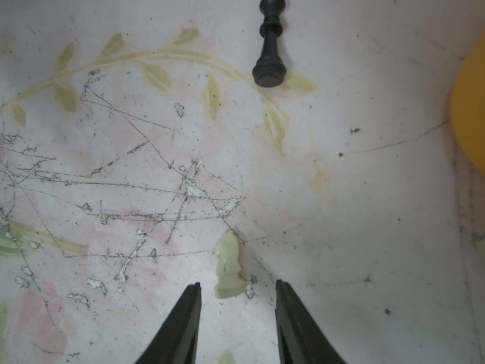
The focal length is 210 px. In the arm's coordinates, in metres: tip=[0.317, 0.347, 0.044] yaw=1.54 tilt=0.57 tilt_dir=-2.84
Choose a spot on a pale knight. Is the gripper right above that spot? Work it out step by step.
Pale knight: at (229, 268)
Spot straight below the gripper: (243, 277)
Gap right in the image ≈ -0.008 m
Gap up in the image ≈ 0.005 m
Image right, in the arm's axes = (cos(yaw), sin(yaw)) = (cos(1.54), sin(1.54)) = (0.031, 1.000)
Image up, in the arm's axes = (-sin(yaw), cos(yaw)) = (-1.000, 0.031)
Move = gap right × image right + gap up × image up = -0.008 × (0.031, 1.000) + 0.005 × (-1.000, 0.031) = (-0.005, -0.008) m
Goal = tip + move = (0.317, 0.347) + (-0.005, -0.008) = (0.312, 0.339) m
Length of the move = √((-0.005)² + (-0.008)²) = 0.009 m
Lined up (within 0.02 m)? 0.009 < 0.02, so yes
